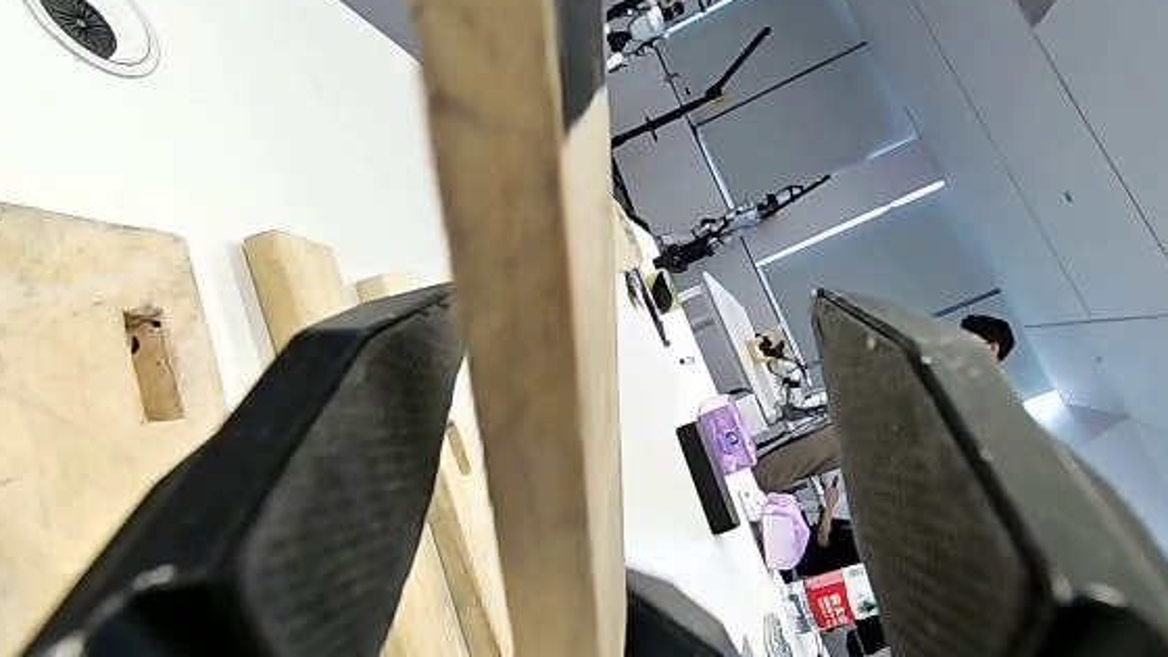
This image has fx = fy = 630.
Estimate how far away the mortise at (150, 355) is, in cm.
20.3
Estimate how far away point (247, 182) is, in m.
0.31
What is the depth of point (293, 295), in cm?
28.2
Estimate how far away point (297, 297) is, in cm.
28.3
